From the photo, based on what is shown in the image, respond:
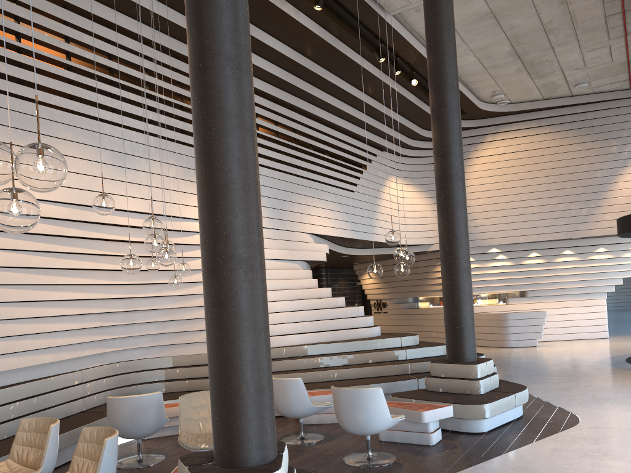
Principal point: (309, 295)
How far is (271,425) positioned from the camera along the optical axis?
10.4ft

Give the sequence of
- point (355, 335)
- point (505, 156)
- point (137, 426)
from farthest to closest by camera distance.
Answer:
point (505, 156)
point (355, 335)
point (137, 426)

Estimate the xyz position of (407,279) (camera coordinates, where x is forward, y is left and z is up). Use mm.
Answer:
(16986, -3058, 499)

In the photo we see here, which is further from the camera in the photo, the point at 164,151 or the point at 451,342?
the point at 164,151

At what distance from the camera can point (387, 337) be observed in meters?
8.93

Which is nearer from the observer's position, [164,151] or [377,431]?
[377,431]

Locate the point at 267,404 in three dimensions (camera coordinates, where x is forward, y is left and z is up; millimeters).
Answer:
(3139, 239, -631)

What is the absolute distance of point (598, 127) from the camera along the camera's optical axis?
43.8 feet

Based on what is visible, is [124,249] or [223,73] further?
[124,249]

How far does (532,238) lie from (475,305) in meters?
2.59

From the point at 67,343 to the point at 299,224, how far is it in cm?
490

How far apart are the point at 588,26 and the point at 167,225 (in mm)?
8215

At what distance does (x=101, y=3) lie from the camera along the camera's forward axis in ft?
21.8

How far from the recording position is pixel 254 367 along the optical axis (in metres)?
3.08

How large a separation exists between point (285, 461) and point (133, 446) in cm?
383

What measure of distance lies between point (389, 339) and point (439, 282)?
7536mm

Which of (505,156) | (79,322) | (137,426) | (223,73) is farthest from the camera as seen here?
(505,156)

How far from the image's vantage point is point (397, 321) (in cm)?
1774

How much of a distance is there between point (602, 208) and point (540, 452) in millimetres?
10181

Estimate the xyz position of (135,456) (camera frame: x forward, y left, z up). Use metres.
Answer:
(6.04, 1.93, -1.79)

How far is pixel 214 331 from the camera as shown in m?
3.09

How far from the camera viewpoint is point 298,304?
893 cm

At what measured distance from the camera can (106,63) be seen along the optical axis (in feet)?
22.1
